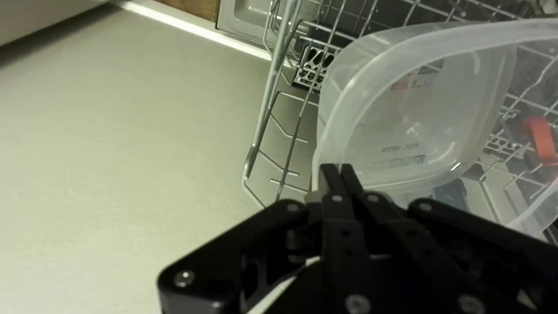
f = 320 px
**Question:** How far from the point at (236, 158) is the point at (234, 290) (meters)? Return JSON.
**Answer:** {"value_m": 0.489}

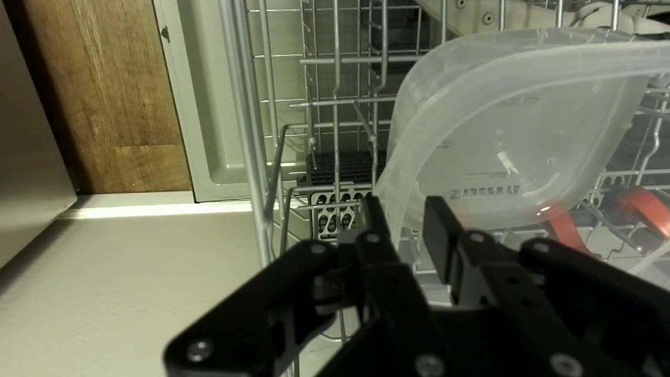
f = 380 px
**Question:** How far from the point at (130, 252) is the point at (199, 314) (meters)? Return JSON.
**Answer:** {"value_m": 0.251}

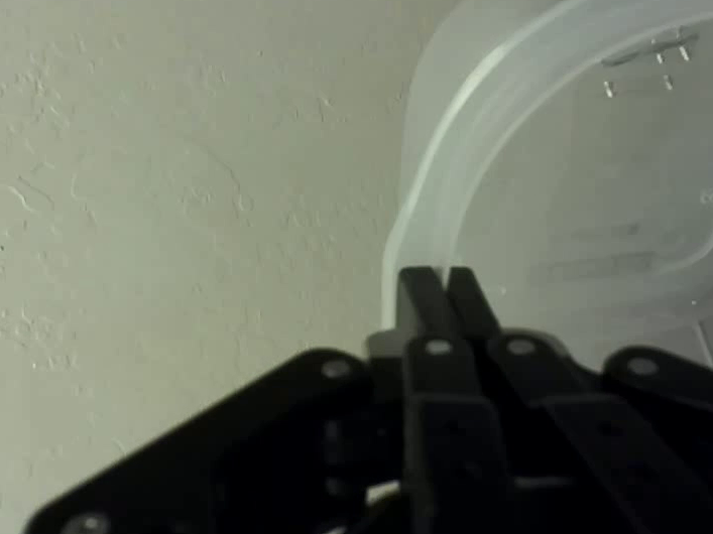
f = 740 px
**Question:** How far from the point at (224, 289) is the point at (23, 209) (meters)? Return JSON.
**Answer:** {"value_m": 0.122}

